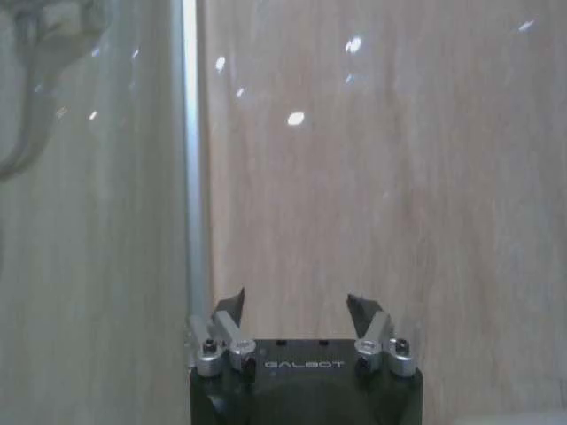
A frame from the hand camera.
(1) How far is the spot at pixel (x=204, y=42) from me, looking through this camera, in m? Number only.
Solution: 0.531
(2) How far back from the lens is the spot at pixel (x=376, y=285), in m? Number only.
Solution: 0.450
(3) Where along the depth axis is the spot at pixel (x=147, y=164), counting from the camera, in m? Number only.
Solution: 0.476
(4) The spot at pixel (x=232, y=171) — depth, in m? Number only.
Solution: 0.502
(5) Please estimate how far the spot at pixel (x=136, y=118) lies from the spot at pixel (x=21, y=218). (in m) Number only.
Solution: 0.249
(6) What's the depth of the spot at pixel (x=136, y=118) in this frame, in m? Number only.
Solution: 0.511
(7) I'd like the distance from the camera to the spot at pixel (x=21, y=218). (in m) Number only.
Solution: 0.513
